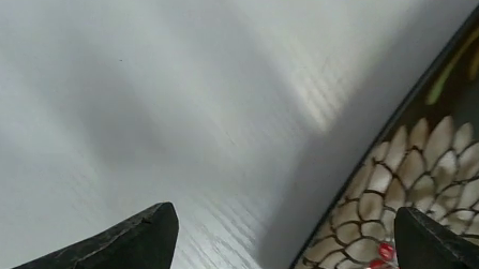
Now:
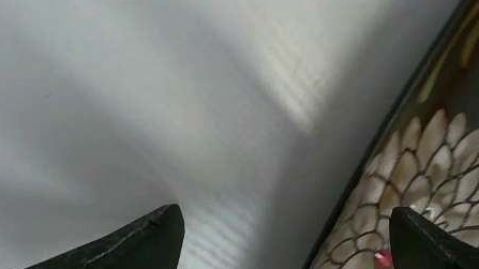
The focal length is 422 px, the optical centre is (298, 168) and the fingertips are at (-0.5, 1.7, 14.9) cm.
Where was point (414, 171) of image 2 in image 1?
[420, 170]
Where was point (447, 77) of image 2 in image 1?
[453, 86]
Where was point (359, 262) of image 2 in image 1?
[362, 248]
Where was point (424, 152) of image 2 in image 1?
[431, 154]
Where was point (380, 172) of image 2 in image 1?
[388, 162]
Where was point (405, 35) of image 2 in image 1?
[423, 48]
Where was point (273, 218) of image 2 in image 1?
[288, 197]
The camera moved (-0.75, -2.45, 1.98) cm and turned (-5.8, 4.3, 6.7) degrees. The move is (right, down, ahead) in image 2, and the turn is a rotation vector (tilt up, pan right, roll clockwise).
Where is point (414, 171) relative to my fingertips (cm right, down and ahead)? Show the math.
Same point in image 1: (420, 170)
Lens distortion: small
With the camera's turn undone = (420, 170) rotated by (5.8, -4.3, -6.7) degrees = (384, 115)
Parallax in y = 115 - 171 = -56 px
Pixels from centre = 115 - 168 = -53 px
Depth = (focal length * move down - pixels from centre * move ahead) / parallax = (422 * (-2.45) - (-53) * 1.98) / (-56) = (-1033.9 - (-104.94)) / (-56) = -928.96 / (-56) = 16.6 cm
Right of the camera = (x - centre x) * depth / focal length = (414 - 298) * 16.6 / 422 = 4.6 cm
Down from the camera = (y - centre y) * depth / focal length = (171 - 168) * 16.6 / 422 = 0.1 cm
Offset = (right, down, depth) - fingertips = (4.6, 0.1, 16.6) - (-0.5, 1.7, 14.9) = (5.1, -1.6, 1.7) cm
Between the fingers? no
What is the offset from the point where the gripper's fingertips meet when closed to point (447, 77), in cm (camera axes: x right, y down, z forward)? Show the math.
Same point in image 1: (453, 86)
Lens distortion: small
With the camera's turn undone = (453, 86) rotated by (5.8, -4.3, -6.7) degrees = (409, 27)
Parallax in y = 27 - 77 = -50 px
Pixels from centre = 27 - 168 = -141 px
Depth = (focal length * move down - pixels from centre * move ahead) / parallax = (422 * (-2.45) - (-141) * 1.98) / (-50) = (-1033.9 - (-279.18)) / (-50) = -754.72 / (-50) = 15.1 cm
Right of the camera = (x - centre x) * depth / focal length = (447 - 298) * 15.1 / 422 = 5.3 cm
Down from the camera = (y - centre y) * depth / focal length = (77 - 168) * 15.1 / 422 = -3.3 cm
Offset = (right, down, depth) - fingertips = (5.3, -3.3, 15.1) - (-0.5, 1.7, 14.9) = (5.8, -5.0, 0.2) cm
Between the fingers? no
